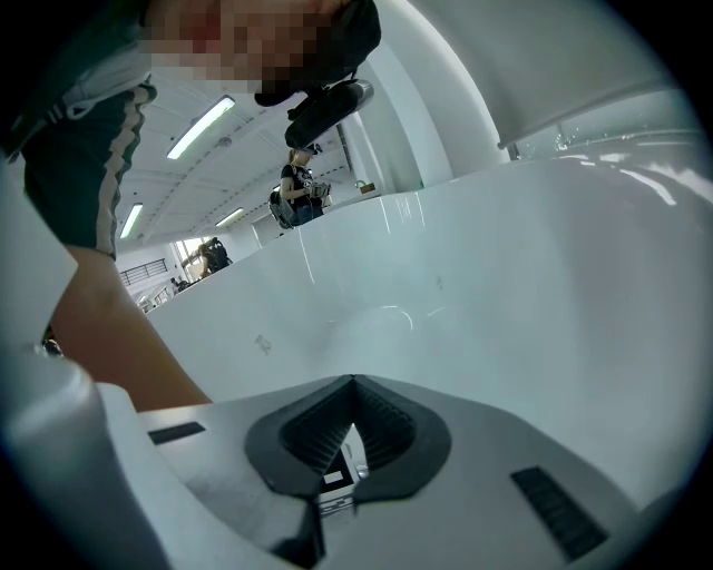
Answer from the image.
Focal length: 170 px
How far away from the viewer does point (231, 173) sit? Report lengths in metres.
2.676 m
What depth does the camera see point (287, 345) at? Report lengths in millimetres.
538 mm
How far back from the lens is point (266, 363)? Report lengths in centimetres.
42.3 cm
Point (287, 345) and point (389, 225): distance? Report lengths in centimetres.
60.3 cm
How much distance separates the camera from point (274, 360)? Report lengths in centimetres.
45.4 cm
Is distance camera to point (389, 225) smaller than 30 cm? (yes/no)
no
